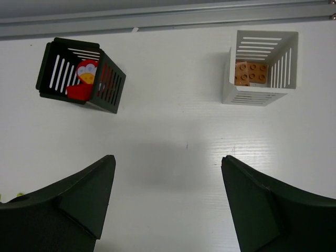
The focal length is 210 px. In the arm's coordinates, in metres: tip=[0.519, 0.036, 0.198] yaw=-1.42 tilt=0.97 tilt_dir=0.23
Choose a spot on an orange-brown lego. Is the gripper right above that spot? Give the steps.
Orange-brown lego: at (251, 72)
Where the gripper would land: (183, 154)
Gap right in the image ≈ 0.117 m
Gap up in the image ≈ 0.138 m
Image right, in the arm's axes = (cos(yaw), sin(yaw)) = (cos(-1.42), sin(-1.42)) = (0.150, -0.989)
Image up, in the arm's axes = (-sin(yaw), cos(yaw)) = (0.989, 0.150)
Move = gap right × image right + gap up × image up = 0.117 × (0.150, -0.989) + 0.138 × (0.989, 0.150) = (0.154, -0.095) m
Goal = tip + move = (0.519, 0.036) + (0.154, -0.095) = (0.673, -0.059) m
Length of the move = √(0.154² + (-0.095)²) = 0.181 m
Lined up (within 0.02 m)? 0.181 ≥ 0.02, so no
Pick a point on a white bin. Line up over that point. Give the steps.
White bin: at (261, 97)
Where the gripper would land: (183, 154)
Gap right in the image ≈ 0.113 m
Gap up in the image ≈ 0.081 m
Image right, in the arm's axes = (cos(yaw), sin(yaw)) = (cos(-1.42), sin(-1.42)) = (0.150, -0.989)
Image up, in the arm's axes = (-sin(yaw), cos(yaw)) = (0.989, 0.150)
Move = gap right × image right + gap up × image up = 0.113 × (0.150, -0.989) + 0.081 × (0.989, 0.150) = (0.097, -0.100) m
Goal = tip + move = (0.519, 0.036) + (0.097, -0.100) = (0.616, -0.064) m
Length of the move = √(0.097² + (-0.100)²) = 0.139 m
Lined up before the move (within 0.02 m)? 0.139 ≥ 0.02, so no
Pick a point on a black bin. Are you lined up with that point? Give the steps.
Black bin: at (113, 86)
Where the gripper would land: (183, 154)
Gap right in the image ≈ -0.110 m
Gap up in the image ≈ 0.111 m
Image right, in the arm's axes = (cos(yaw), sin(yaw)) = (cos(-1.42), sin(-1.42)) = (0.150, -0.989)
Image up, in the arm's axes = (-sin(yaw), cos(yaw)) = (0.989, 0.150)
Move = gap right × image right + gap up × image up = -0.110 × (0.150, -0.989) + 0.111 × (0.989, 0.150) = (0.093, 0.125) m
Goal = tip + move = (0.519, 0.036) + (0.093, 0.125) = (0.612, 0.161) m
Length of the move = √(0.093² + 0.125²) = 0.156 m
Lined up (within 0.02 m)? 0.156 ≥ 0.02, so no
